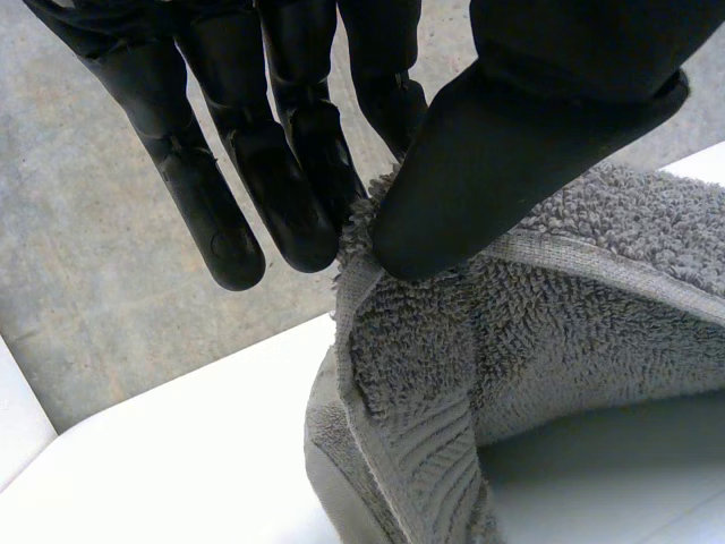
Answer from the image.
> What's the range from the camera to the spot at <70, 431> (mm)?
Roughly 581 mm.
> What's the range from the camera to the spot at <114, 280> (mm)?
Roughly 607 mm.
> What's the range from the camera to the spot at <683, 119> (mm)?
Roughly 776 mm.
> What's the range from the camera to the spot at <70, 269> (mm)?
Roughly 594 mm.
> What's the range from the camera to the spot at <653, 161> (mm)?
Roughly 773 mm.
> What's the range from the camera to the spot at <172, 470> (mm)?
Roughly 394 mm.
